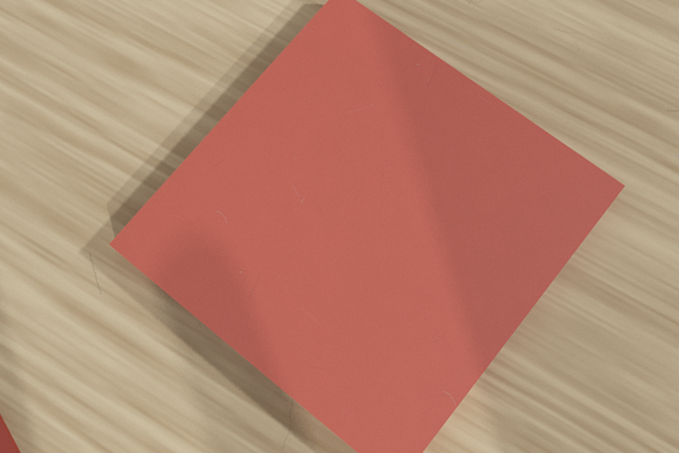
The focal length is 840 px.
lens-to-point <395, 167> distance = 23.8 cm
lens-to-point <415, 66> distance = 24.7 cm
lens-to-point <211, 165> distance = 24.1 cm
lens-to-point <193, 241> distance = 23.5 cm
